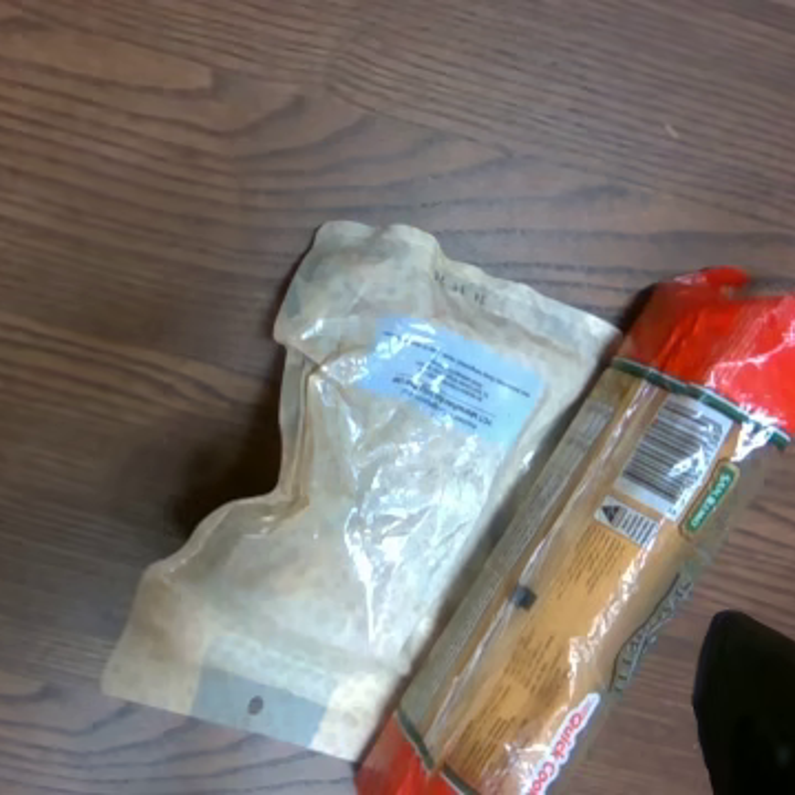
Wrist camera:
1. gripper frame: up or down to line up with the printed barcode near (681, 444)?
Down
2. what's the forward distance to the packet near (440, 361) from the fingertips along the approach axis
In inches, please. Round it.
Around 8 inches
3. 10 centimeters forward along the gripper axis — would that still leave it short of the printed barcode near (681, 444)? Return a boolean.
True
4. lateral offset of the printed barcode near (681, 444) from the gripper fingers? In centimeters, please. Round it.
14 centimeters to the right
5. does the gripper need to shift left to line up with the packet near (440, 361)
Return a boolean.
False
